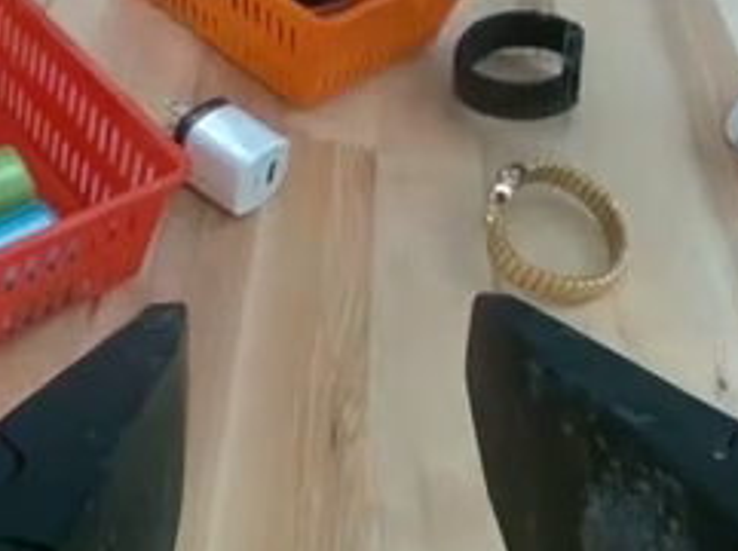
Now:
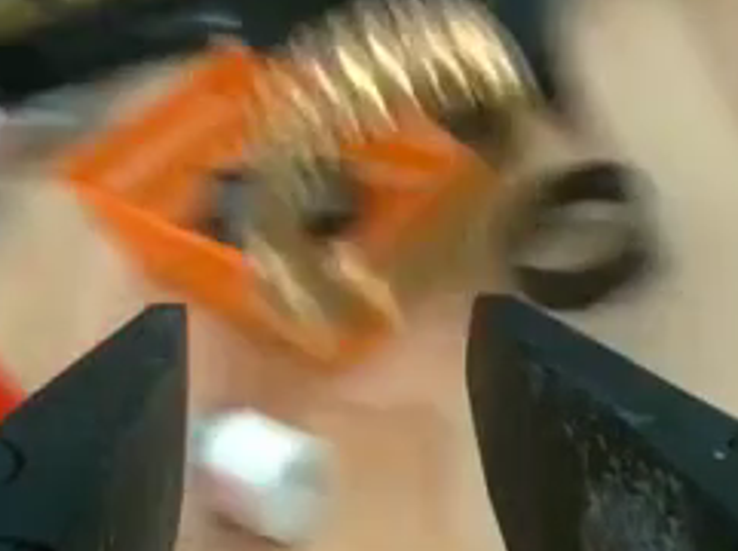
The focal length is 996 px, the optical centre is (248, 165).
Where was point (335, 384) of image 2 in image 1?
[299, 116]
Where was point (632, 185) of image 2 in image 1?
[575, 39]
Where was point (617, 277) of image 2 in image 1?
[546, 102]
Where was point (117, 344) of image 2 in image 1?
on the gripper
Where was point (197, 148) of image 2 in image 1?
out of view
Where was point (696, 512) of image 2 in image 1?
on the gripper
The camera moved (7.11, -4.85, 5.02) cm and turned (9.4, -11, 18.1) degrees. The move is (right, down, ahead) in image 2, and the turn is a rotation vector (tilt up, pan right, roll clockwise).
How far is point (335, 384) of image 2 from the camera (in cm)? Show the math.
Match in image 1: (299, 116)
Lens distortion: small
Corrected for the turn = (299, 116) rotated by (-9.4, 11, -18.1) degrees = (500, 234)
Disparity in x = 500 - 335 = 165 px
Pixels from centre = 500 - 248 = 252 px
Depth = (focal length · move right - pixels from centre · move ahead) / disparity = (996 · 7.11 - 252 · 5.02) / 165 = (7081.56 - 1265.04) / 165 = 5816.52 / 165 = 35.3 cm
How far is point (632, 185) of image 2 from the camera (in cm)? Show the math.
Match in image 1: (575, 39)
Lens distortion: small
Corrected for the turn = (575, 39) rotated by (-9.4, 11, -18.1) degrees = (759, 64)
Disparity in x = 759 - 632 = 127 px
Pixels from centre = 759 - 248 = 511 px
Depth = (focal length · move right - pixels from centre · move ahead) / disparity = (996 · 7.11 - 511 · 5.02) / 127 = (7081.56 - 2565.22) / 127 = 4516.34 / 127 = 35.6 cm
